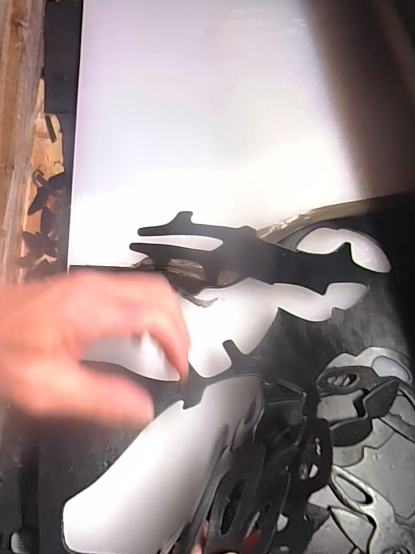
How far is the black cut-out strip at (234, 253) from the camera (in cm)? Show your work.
Endpoints: (138, 233), (367, 283)
True size ≈ 21.5 cm
Size in the image = √((367 - 138)² + (283 - 233)²) = 234 px
Focal length ≈ 350 px
Distance = focal length · true size / size in the image = 350 · 21.5 / 234 = 32.2 cm
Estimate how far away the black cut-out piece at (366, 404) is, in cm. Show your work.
Endpoints: (316, 384), (399, 384)
True size ≈ 7.2 cm
Size in the image = 399 - 316 = 83 px
Distance = focal length · true size / size in the image = 350 · 7.2 / 83 = 30.4 cm
